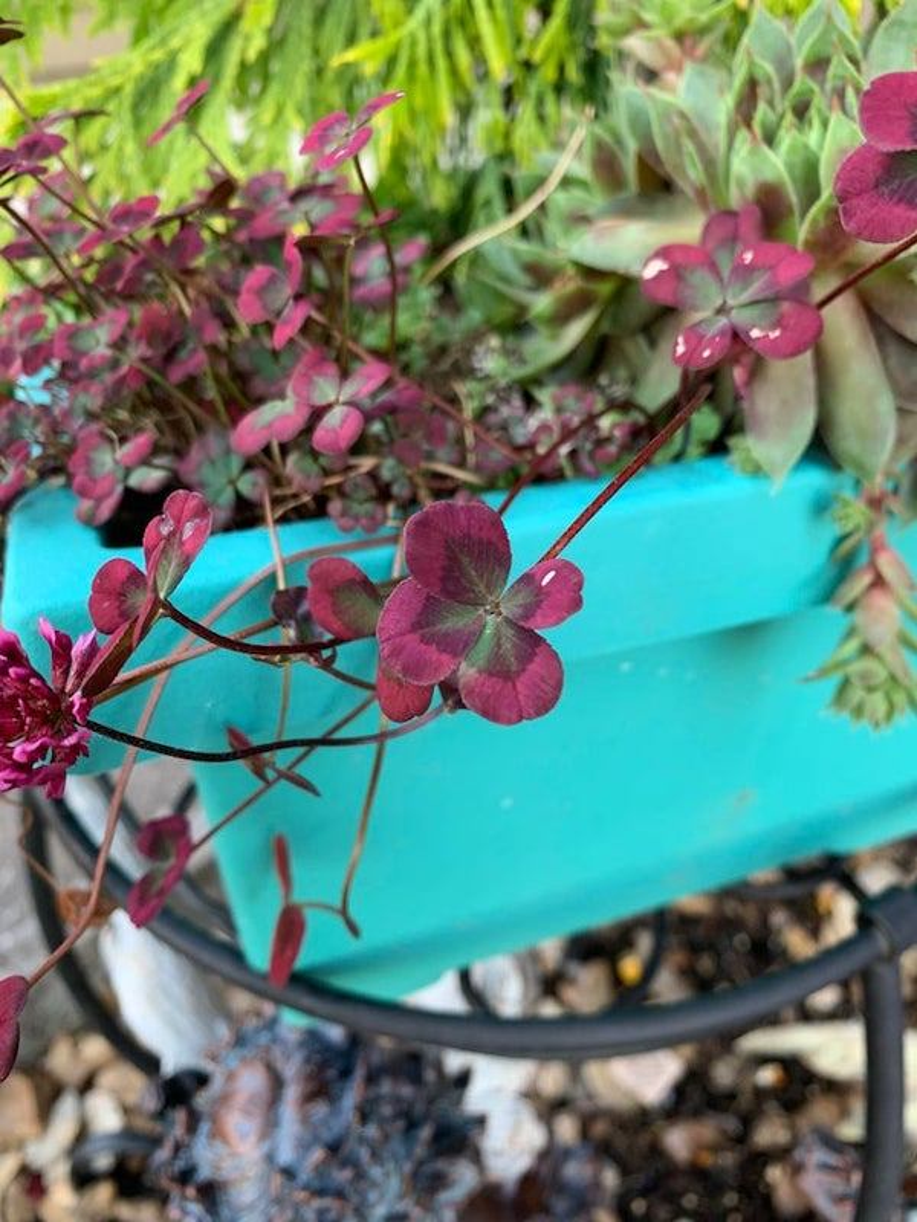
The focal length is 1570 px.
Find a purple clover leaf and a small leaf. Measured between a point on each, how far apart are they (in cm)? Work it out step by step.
Purple clover leaf: at (477, 614), depth ≈ 22.1 cm
Small leaf: at (853, 391), depth ≈ 29.3 cm
Difference across the image ≈ 8.2 cm
Depth difference = 29.3 − 22.1 = 7.2 cm
Distance = √(difference across the image² + depth difference²) = √(8.2² + 7.2²) = 10.9 cm
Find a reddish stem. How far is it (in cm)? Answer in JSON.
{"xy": [387, 258], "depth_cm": 30.9}
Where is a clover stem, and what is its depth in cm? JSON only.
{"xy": [259, 747], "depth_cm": 23.1}
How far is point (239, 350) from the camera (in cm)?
30.9
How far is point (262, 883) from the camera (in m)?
0.31
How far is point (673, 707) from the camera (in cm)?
32.6
